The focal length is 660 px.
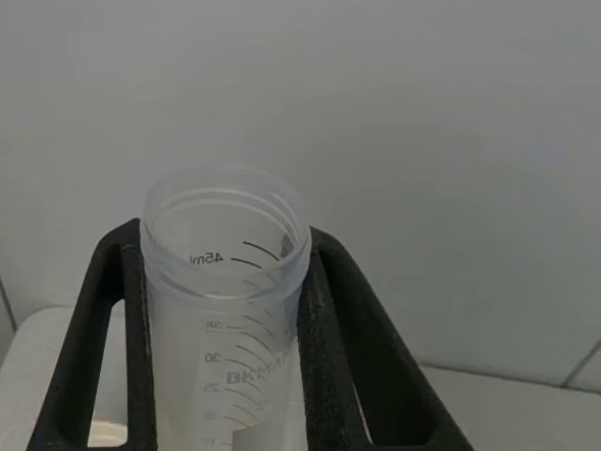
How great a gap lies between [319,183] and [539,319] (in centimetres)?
17.4

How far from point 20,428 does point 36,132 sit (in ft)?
0.66

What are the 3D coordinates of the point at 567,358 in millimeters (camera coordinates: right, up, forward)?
(170, -88, 467)

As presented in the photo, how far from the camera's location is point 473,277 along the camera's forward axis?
0.42 metres

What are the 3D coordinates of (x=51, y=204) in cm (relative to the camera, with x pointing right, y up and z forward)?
(-15.5, 1.4, 39.1)

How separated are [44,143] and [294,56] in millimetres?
149

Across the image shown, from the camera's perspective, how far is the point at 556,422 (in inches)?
18.17

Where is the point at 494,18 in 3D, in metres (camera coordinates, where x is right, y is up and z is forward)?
(0.077, 0.085, 0.297)

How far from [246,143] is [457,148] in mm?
104

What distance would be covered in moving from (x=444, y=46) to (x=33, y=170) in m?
0.23

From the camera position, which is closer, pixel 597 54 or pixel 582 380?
pixel 597 54

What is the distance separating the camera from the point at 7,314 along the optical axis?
0.49 meters

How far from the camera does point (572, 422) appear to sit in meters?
0.46

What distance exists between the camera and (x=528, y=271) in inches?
16.13

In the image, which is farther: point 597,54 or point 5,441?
point 5,441

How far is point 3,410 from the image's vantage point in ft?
1.35

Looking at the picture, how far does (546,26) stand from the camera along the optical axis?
0.982ft

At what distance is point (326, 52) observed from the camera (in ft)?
1.01

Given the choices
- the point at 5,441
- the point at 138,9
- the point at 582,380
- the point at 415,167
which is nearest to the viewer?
the point at 138,9

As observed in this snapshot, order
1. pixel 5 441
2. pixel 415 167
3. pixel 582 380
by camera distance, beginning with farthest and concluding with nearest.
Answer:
pixel 582 380 → pixel 5 441 → pixel 415 167

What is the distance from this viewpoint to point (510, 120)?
334 mm

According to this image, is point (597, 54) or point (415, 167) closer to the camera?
point (597, 54)

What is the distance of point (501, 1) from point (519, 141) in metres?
0.07
